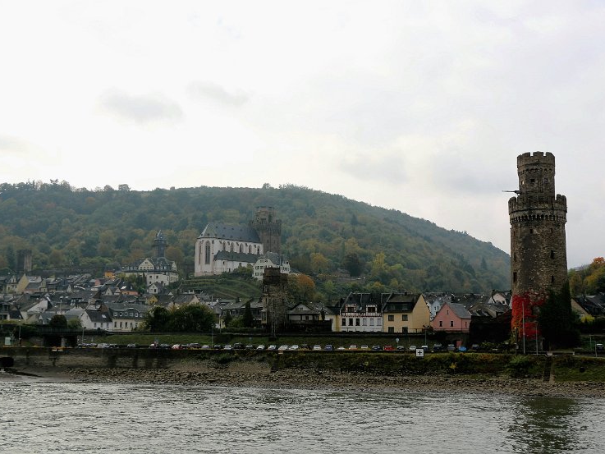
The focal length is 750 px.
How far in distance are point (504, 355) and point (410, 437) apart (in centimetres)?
2667

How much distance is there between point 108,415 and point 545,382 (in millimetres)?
32165

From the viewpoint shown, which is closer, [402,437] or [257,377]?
[402,437]

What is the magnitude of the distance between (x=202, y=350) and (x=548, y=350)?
32.6 m

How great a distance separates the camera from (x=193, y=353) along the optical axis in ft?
242

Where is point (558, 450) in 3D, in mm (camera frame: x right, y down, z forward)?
(11623, 10133, 33937)

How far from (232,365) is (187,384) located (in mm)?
7378

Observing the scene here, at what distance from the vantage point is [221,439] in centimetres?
3698

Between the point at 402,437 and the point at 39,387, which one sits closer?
the point at 402,437

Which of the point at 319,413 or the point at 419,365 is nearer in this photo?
the point at 319,413

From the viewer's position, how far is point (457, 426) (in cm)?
3995

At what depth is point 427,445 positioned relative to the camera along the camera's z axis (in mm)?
35328

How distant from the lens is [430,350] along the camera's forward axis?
2806 inches

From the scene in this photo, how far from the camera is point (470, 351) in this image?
216ft

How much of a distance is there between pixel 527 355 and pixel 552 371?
338cm

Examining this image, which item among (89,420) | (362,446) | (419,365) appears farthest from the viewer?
(419,365)

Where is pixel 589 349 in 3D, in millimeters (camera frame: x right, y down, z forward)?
(25165, 10713, 65493)

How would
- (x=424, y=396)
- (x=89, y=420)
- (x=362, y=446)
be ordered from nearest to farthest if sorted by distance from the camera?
(x=362, y=446), (x=89, y=420), (x=424, y=396)

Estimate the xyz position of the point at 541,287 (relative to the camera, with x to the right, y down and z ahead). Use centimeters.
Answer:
(2124, 540, 6650)

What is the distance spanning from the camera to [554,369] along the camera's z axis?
5776cm

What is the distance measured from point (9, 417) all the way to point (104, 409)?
5.85 meters

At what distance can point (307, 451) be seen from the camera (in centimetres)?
3387

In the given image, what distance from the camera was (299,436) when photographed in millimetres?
37688
